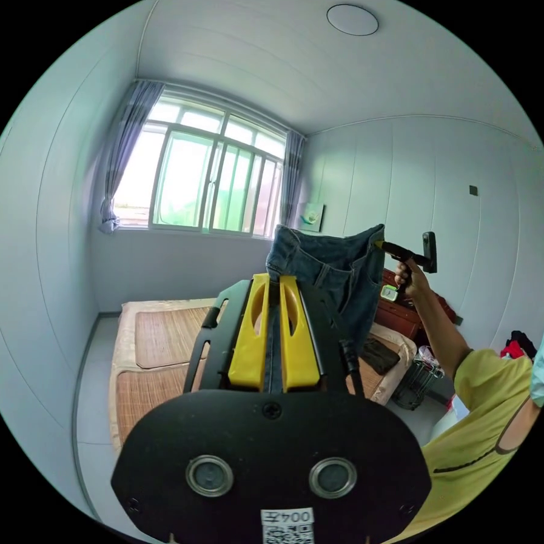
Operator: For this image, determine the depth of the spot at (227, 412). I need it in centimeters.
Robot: 4.3 centimeters, roughly.
